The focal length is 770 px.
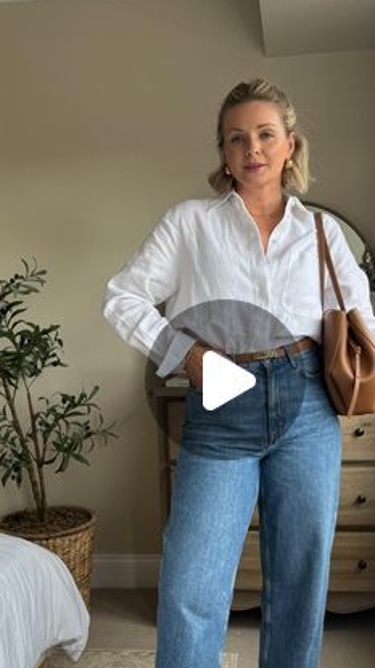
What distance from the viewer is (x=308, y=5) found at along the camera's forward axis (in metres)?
2.44

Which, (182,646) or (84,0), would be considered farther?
(84,0)

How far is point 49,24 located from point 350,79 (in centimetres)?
117

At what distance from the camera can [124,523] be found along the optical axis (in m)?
3.09

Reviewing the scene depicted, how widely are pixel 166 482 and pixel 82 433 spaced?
0.56 metres

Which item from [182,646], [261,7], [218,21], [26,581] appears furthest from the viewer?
[218,21]

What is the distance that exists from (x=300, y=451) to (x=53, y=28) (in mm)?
2201

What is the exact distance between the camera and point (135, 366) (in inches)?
120

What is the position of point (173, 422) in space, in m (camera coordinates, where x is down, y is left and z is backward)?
(0.31, 0.05, -2.65)

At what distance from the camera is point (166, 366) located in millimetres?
1533

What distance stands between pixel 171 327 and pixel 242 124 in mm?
421

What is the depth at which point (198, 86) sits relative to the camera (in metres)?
2.96

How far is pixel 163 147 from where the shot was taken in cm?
299

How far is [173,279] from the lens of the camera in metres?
1.61

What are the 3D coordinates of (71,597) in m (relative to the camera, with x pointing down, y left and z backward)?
(0.70, 0.31, -2.02)

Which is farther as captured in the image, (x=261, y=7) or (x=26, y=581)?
(x=261, y=7)

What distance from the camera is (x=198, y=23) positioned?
295cm

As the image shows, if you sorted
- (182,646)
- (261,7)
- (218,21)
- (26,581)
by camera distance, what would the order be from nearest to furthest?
(182,646)
(26,581)
(261,7)
(218,21)

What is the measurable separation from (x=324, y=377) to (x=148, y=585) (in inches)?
71.9

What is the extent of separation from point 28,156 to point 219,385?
6.32 feet

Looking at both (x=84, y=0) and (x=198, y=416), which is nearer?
(x=198, y=416)

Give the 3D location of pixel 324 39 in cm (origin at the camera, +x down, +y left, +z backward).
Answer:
(-103, -48, -274)

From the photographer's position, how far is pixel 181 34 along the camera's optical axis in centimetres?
297
